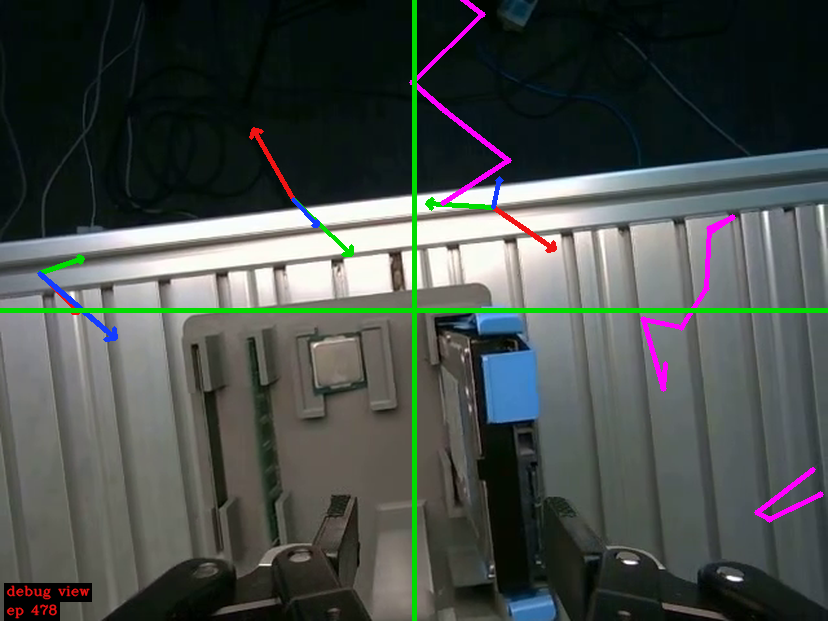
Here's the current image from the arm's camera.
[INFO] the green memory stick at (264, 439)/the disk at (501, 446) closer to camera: the disk
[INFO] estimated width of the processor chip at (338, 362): 1.2 inches
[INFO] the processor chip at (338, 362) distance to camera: 13.1 inches
